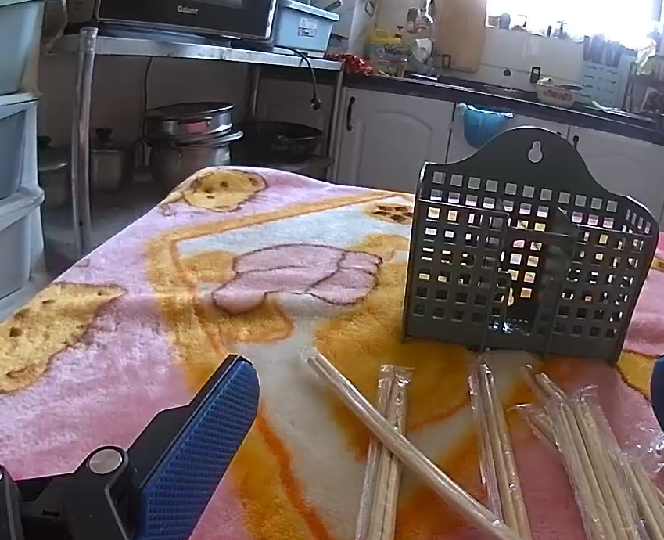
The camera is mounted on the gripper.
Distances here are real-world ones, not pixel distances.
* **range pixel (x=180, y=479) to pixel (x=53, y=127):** 1.207m
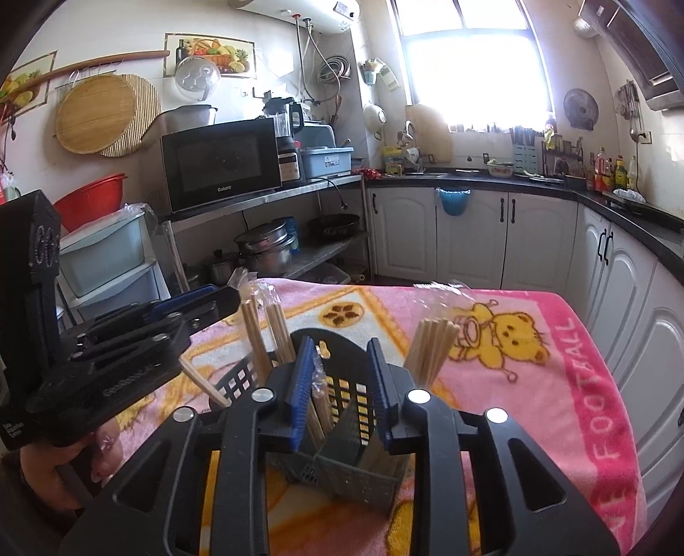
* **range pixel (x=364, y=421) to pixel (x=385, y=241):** 1.492m
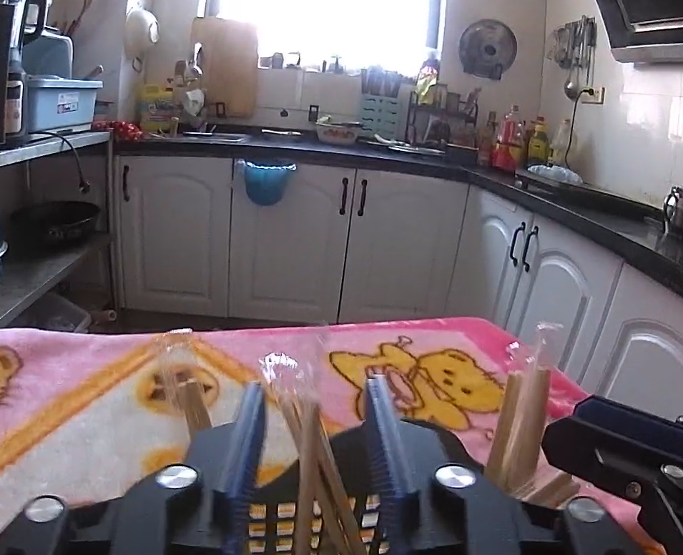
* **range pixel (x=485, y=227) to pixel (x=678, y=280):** 0.833m
